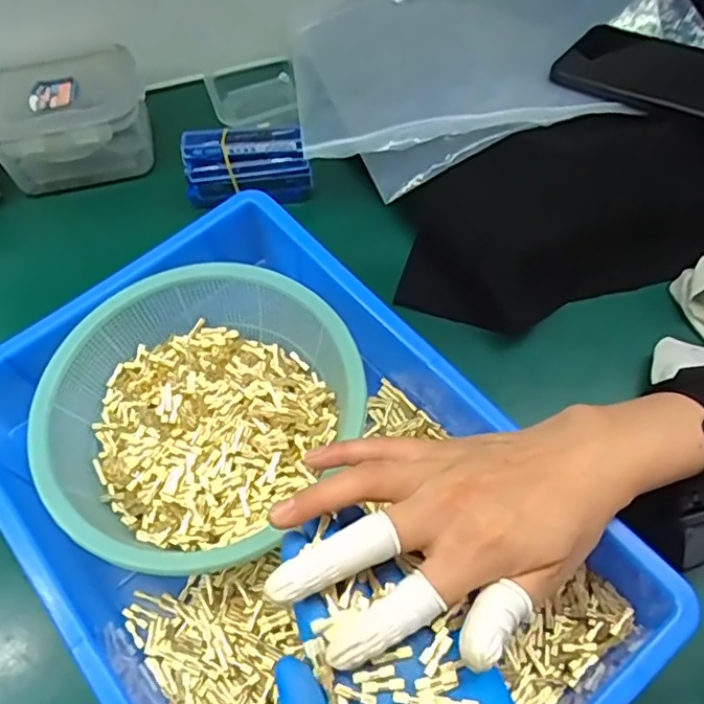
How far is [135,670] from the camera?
0.338 meters

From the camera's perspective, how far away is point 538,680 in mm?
332

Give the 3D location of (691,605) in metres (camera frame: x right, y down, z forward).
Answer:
(0.160, 0.120, 0.298)

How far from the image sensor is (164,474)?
1.174 ft

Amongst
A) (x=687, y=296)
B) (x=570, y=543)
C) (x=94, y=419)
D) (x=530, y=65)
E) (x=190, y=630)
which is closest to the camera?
(x=570, y=543)

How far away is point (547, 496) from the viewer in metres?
0.279

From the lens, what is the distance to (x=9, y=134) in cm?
47.7

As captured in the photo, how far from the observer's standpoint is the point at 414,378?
0.416 m

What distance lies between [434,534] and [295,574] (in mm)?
62

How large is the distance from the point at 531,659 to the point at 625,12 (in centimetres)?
49.3

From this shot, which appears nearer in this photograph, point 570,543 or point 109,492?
point 570,543

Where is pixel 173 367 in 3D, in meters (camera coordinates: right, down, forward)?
(-0.118, 0.011, 0.417)

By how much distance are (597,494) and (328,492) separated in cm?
12.0

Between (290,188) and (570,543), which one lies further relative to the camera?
(290,188)

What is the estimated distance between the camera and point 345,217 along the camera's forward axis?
0.524 metres

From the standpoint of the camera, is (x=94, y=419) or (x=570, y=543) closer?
(x=570, y=543)

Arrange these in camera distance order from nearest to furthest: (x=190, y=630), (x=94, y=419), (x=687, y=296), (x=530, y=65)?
(x=190, y=630) → (x=94, y=419) → (x=687, y=296) → (x=530, y=65)

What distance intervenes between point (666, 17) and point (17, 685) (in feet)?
2.172

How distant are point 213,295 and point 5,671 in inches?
9.89

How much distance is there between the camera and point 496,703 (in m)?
0.254

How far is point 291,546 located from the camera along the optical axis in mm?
291

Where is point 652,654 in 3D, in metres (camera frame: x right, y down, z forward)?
(0.139, 0.140, 0.291)
